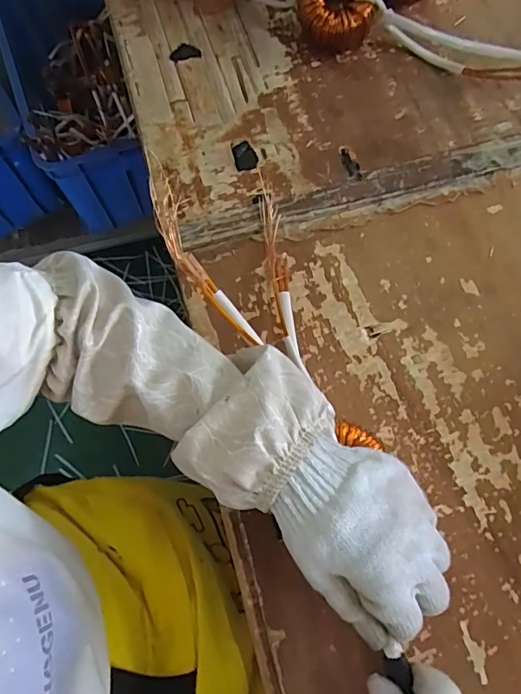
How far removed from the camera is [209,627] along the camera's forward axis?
41.2cm

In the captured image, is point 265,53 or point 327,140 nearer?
point 327,140

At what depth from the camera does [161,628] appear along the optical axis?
0.434m

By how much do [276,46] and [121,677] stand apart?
0.621 m

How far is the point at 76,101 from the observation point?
47.80 inches

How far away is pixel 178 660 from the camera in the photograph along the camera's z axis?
16.59 inches

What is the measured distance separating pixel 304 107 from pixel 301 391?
33.9 cm

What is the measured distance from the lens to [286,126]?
1.643 ft

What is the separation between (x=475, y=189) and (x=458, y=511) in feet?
0.994

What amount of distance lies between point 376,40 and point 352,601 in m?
0.559

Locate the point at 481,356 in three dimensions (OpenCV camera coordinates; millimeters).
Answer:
(191, 8, 415)

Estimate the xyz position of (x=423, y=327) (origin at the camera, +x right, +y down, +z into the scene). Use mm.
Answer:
(144, -17, 426)

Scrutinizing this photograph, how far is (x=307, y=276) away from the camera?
0.445m

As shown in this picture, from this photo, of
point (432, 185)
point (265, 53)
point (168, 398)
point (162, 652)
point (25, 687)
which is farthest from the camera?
point (265, 53)

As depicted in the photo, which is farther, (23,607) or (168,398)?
(168,398)

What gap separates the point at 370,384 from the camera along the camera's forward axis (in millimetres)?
411

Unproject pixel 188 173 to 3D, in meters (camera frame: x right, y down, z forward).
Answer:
(-0.070, -0.170, 0.482)

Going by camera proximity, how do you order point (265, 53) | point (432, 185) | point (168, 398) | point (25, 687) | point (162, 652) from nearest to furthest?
point (25, 687) → point (168, 398) → point (162, 652) → point (432, 185) → point (265, 53)

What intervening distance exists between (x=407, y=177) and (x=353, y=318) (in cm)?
15.9

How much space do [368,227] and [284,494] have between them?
27.8 centimetres

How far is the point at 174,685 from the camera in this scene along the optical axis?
39.9cm

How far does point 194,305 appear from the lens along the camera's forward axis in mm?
444

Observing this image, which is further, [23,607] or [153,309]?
[153,309]
